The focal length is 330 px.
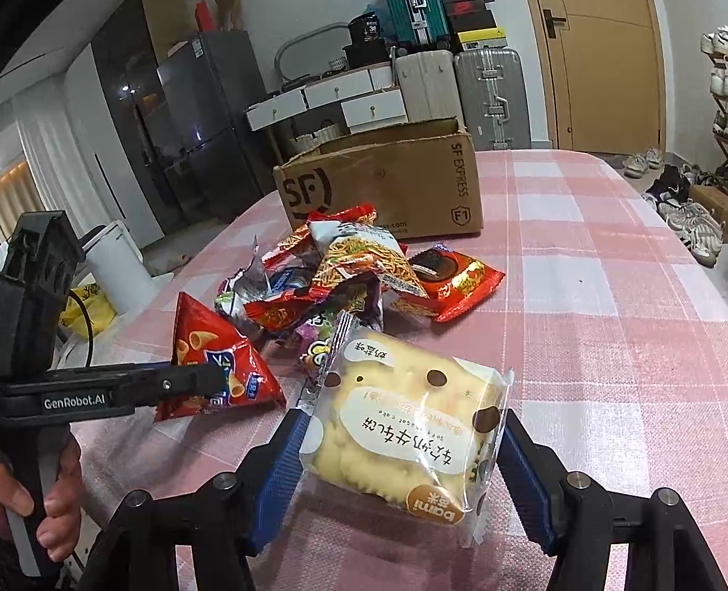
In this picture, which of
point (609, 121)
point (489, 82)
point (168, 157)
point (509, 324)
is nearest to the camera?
point (509, 324)

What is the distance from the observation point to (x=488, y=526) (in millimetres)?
127

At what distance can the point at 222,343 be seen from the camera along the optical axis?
0.702 ft

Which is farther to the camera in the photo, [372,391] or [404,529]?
[404,529]

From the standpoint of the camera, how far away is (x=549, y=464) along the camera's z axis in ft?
0.23

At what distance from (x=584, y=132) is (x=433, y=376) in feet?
9.60

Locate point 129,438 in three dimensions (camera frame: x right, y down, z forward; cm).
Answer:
(-25.6, 13.9, 26.2)

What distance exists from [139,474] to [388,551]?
239 mm

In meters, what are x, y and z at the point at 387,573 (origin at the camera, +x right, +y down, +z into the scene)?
(0.008, 0.138, 0.123)

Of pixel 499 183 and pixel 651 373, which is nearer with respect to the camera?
pixel 651 373

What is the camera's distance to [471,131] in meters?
1.90

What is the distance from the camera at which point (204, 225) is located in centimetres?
306.3

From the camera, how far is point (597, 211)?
1.101 ft

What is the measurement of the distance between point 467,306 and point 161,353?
0.37 meters

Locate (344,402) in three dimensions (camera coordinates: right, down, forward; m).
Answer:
(-0.007, 0.035, 0.104)

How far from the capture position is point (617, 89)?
1656 millimetres

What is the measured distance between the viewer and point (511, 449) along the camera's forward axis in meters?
0.08

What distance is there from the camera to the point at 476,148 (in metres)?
1.95

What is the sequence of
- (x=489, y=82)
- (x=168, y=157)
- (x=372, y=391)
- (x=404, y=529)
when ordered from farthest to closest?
1. (x=168, y=157)
2. (x=489, y=82)
3. (x=404, y=529)
4. (x=372, y=391)

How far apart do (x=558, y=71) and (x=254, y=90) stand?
246.2cm

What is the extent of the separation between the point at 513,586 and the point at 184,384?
0.21 meters

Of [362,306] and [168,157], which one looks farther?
[168,157]

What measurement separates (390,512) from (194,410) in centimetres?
14.1
